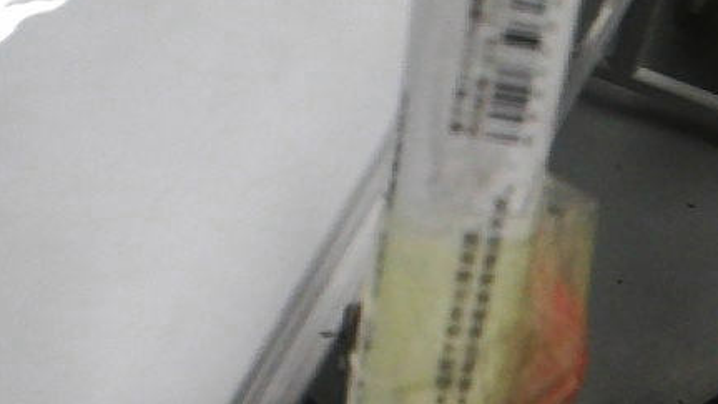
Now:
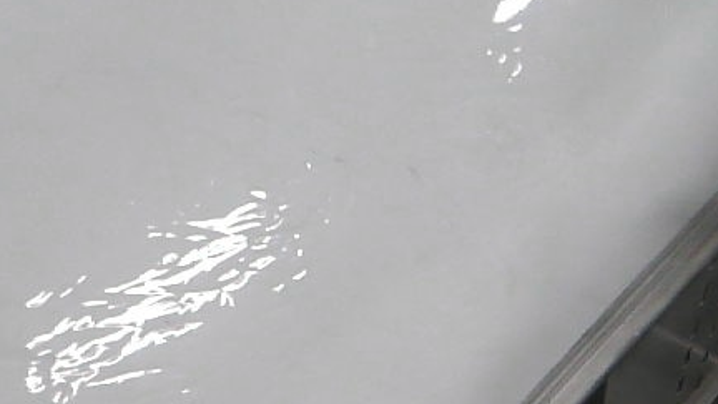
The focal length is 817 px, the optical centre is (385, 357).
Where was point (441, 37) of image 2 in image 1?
out of view
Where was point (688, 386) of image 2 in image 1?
hidden
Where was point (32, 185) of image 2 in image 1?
out of view
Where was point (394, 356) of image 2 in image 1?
[117, 226]
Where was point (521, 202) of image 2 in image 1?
out of view
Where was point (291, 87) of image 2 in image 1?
out of view
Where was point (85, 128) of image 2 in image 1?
out of view
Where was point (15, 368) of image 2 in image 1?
out of view
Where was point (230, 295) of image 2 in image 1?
out of view
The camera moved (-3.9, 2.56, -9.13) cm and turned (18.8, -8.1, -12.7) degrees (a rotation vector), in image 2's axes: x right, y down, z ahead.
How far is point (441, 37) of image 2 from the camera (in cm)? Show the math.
Same point in image 1: out of view, so can't triangulate
Depth by eye: about 30.7 cm
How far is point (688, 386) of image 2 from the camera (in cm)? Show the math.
Same point in image 1: hidden, so can't triangulate
Depth by eye: about 73.5 cm
